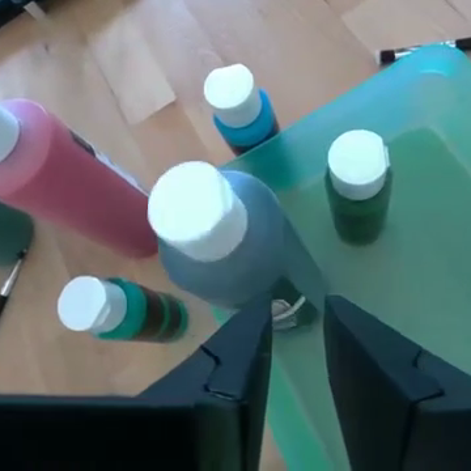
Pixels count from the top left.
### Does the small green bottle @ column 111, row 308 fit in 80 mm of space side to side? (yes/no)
yes

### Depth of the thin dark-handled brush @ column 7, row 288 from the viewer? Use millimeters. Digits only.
332

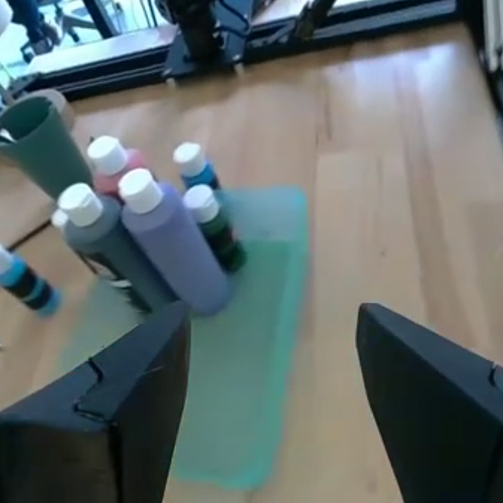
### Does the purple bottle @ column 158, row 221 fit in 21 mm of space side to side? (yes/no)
no

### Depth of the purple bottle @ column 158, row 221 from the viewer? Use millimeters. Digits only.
364

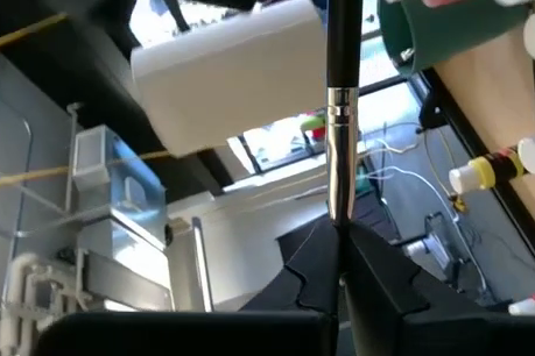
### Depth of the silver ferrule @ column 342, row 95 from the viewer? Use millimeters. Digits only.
89

